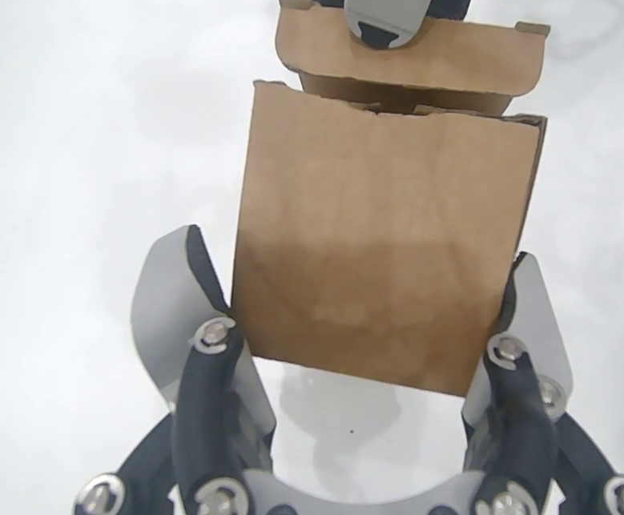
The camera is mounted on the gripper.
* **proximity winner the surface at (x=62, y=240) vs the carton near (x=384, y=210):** carton near (x=384, y=210)
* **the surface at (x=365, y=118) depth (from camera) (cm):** 9.9
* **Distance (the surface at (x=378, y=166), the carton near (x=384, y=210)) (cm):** 1.2
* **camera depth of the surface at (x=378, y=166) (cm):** 10.1
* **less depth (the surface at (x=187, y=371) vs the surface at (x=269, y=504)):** surface at (x=269, y=504)
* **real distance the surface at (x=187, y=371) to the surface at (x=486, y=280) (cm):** 7.8
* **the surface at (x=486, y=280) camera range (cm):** 10.0
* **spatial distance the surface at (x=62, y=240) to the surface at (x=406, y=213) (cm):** 20.8
